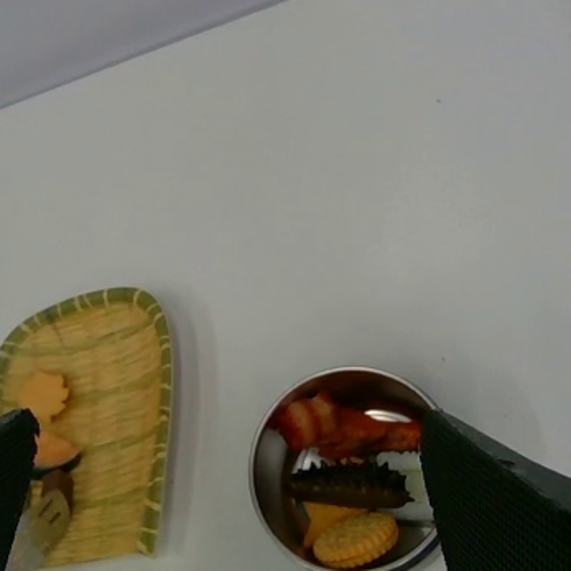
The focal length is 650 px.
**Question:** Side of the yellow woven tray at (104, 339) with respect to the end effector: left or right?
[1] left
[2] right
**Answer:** 1

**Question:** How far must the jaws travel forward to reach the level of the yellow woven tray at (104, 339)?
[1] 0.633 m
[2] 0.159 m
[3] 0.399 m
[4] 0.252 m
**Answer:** 4

